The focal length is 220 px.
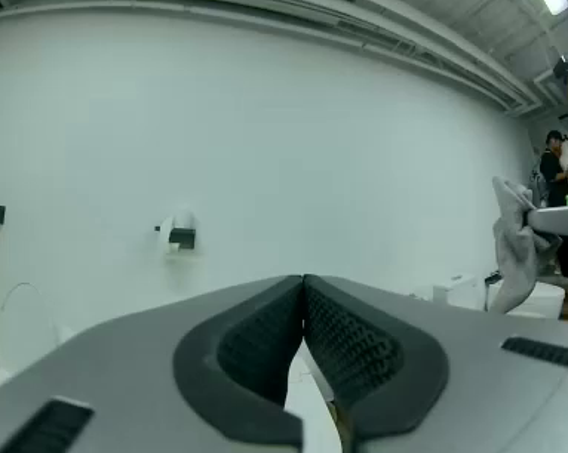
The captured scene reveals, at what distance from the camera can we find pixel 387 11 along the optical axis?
1.168 meters

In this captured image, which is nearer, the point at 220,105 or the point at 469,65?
the point at 220,105

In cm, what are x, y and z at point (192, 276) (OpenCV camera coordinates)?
(-47.8, 27.2, 117.7)

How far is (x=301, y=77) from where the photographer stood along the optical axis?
1.349 metres

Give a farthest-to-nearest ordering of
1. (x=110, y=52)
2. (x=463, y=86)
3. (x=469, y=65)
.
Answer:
(x=463, y=86) → (x=469, y=65) → (x=110, y=52)

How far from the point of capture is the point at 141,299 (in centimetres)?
110.7

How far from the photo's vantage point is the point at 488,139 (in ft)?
6.523

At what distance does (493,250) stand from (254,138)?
2542mm

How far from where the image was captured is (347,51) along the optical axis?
1469 millimetres

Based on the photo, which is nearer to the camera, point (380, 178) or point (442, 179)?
point (380, 178)

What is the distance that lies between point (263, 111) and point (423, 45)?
5.550ft

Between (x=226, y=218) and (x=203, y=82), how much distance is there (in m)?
0.868

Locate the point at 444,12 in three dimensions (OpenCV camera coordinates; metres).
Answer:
(1.633, -2.057, 1.250)

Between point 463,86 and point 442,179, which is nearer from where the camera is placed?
point 442,179

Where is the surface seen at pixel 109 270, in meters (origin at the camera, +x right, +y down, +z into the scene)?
(-0.910, 0.273, 1.064)

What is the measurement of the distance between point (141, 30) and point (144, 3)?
211 mm

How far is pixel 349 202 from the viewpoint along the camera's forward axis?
140.2cm

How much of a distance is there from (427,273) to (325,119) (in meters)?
1.393

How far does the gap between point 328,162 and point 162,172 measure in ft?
3.267

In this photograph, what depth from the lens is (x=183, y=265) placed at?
1.165 m

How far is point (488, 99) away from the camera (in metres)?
2.110

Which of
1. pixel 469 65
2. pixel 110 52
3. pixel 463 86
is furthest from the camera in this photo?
pixel 463 86

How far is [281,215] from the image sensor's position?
4.241 feet
